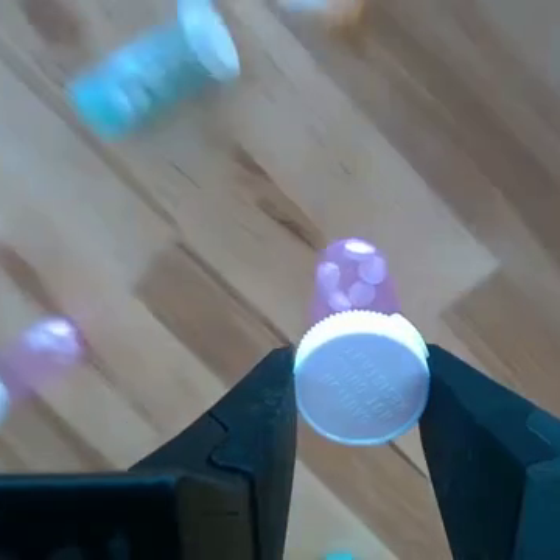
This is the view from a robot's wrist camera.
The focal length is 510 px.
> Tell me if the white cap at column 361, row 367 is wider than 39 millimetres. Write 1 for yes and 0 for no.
0
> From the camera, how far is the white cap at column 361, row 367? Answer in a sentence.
The white cap at column 361, row 367 has a depth from the camera of 3.5 inches.
